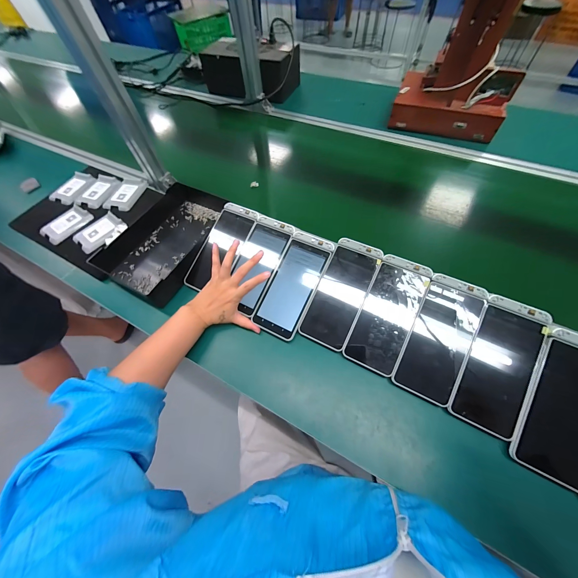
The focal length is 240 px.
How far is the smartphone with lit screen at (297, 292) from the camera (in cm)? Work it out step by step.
Edges: (315, 236), (270, 333)
True size across the line of sight: about 18.7 cm
Size in the image = sqrt((315 - 270)^2 + (333 - 236)^2) = 107 px
Depth = focal length * true size / size in the image = 240 * 18.7 / 107 = 41.9 cm
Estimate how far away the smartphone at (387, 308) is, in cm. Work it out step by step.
Edges: (411, 261), (365, 368)
True size across the line of sight: about 18.6 cm
Size in the image = sqrt((411 - 365)^2 + (368 - 261)^2) = 116 px
Depth = focal length * true size / size in the image = 240 * 18.6 / 116 = 38.5 cm
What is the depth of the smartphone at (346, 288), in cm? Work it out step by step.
Edges: (363, 243), (319, 343)
True size across the line of sight: about 18.6 cm
Size in the image = sqrt((363 - 319)^2 + (343 - 243)^2) = 109 px
Depth = focal length * true size / size in the image = 240 * 18.6 / 109 = 41.0 cm
